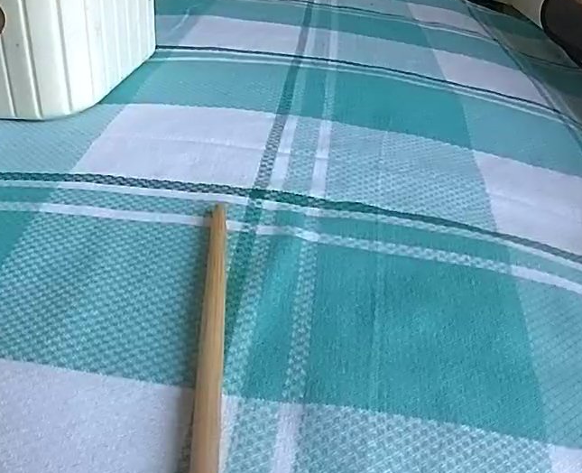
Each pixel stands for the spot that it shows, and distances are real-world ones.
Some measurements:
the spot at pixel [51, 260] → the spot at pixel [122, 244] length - 25 mm.
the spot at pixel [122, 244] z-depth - 184 mm.
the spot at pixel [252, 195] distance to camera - 215 mm.
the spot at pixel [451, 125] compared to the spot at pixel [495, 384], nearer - The spot at pixel [495, 384].
